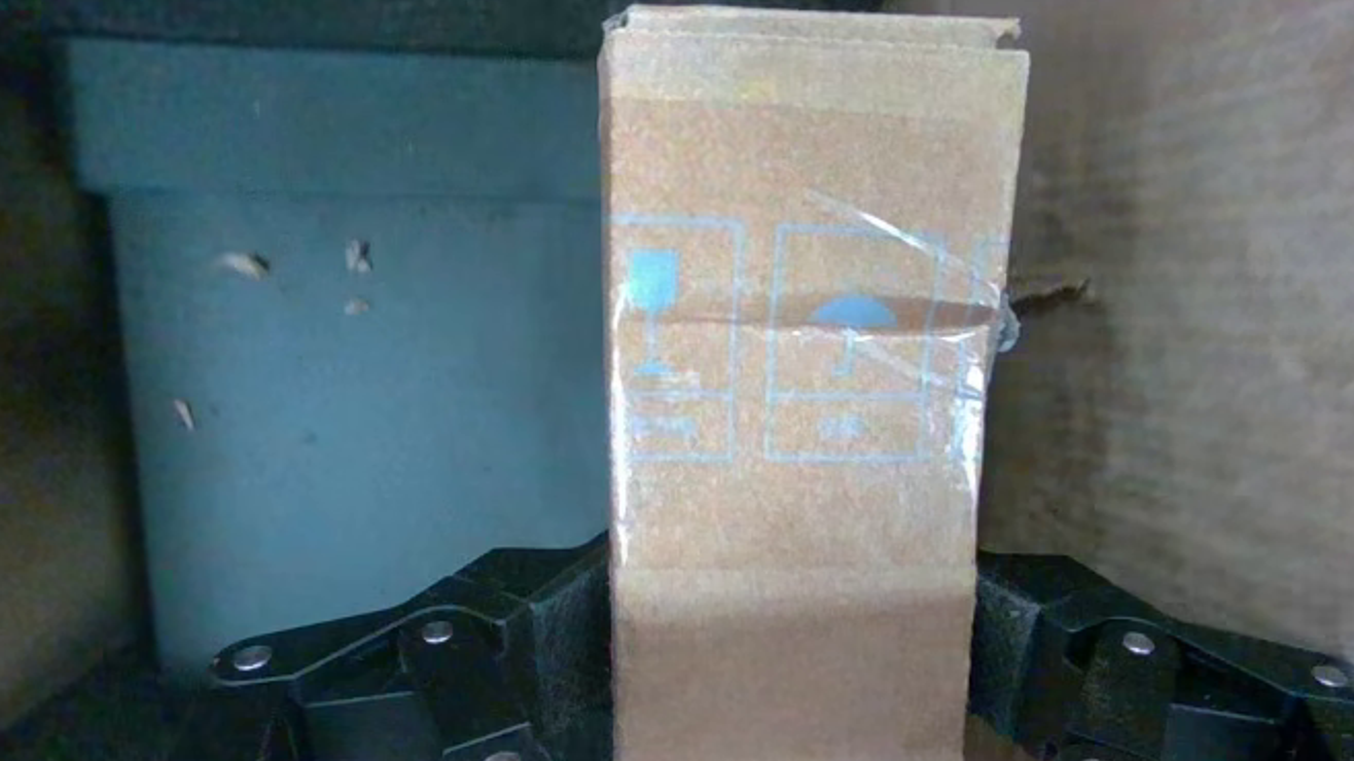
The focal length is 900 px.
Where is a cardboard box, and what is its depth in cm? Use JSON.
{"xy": [809, 132], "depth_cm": 11.2}
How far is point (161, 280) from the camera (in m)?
0.26
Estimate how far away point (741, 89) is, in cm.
11.1
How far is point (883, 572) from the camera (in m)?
0.12
